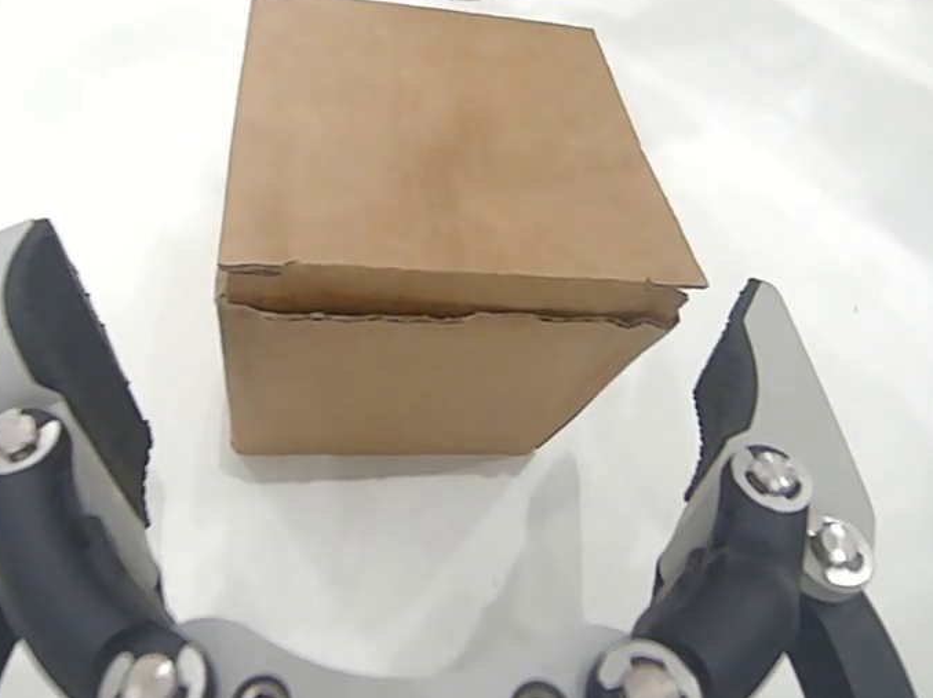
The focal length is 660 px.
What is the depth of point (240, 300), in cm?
10.7
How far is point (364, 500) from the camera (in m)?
0.173
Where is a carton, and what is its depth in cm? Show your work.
Location: (434, 205)
Endpoints: (222, 218), (699, 266)
Size in the image = sqrt((699 - 222)**2 + (266 - 218)**2) = 479 px
Real size ~ 8.1 cm
Depth = focal length * real size / size in the image = 660 * 8.1 / 479 = 11.2 cm
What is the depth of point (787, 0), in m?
0.344
